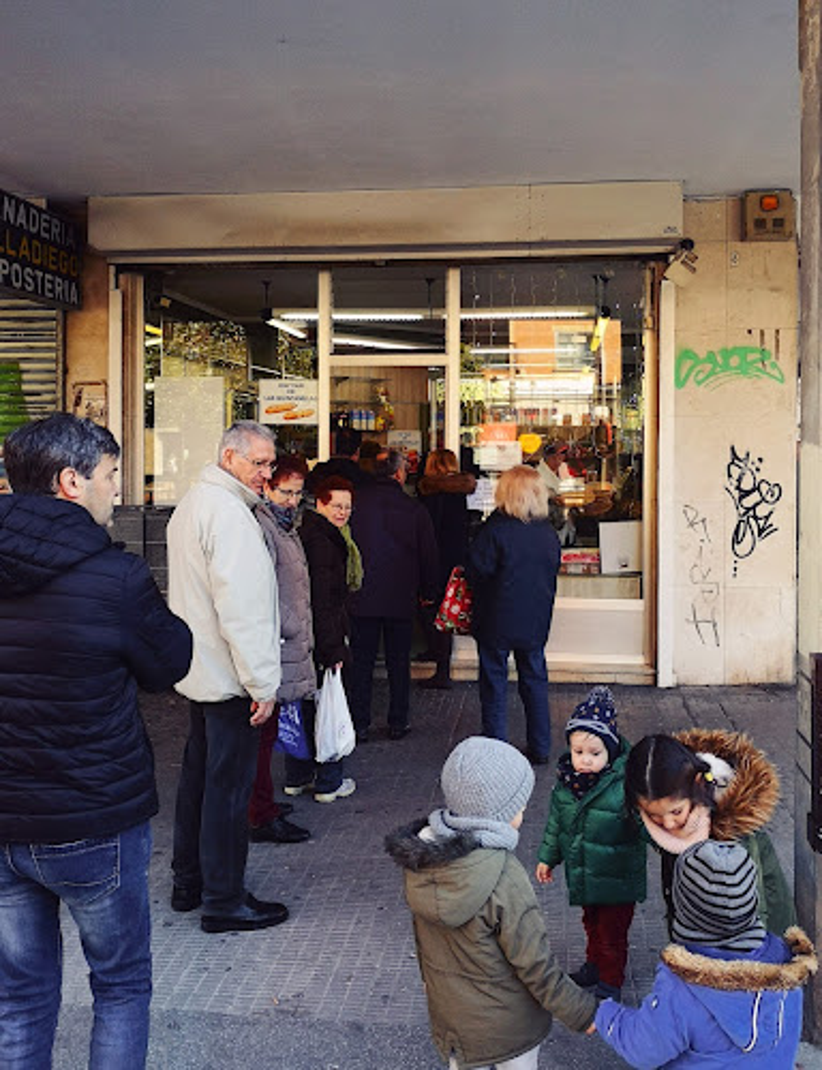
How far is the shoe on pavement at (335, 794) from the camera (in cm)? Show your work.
Opposite edges: (316, 801), (354, 781)
Actual span ≈ 23.2 cm
Span in pixels = √((354 − 316)² + (801 − 781)²) = 43 px
Focal length ≈ 1210 px
Depth = focal length × actual span / span in pixels = 1210 × 23.2 / 43 = 652.8 cm
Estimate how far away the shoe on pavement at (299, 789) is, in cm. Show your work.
Opposite edges: (283, 790), (312, 787)
Actual span ≈ 16.1 cm
Span in pixels = √((312 − 283)² + (790 − 787)²) = 29 px
Depth = focal length × actual span / span in pixels = 1210 × 16.1 / 29 = 671.8 cm
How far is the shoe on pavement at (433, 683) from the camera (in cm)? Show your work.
Opposite edges: (418, 683), (452, 685)
Actual span ≈ 25.8 cm
Span in pixels = √((452 − 418)² + (685 − 683)²) = 34 px
Depth = focal length × actual span / span in pixels = 1210 × 25.8 / 34 = 918.2 cm
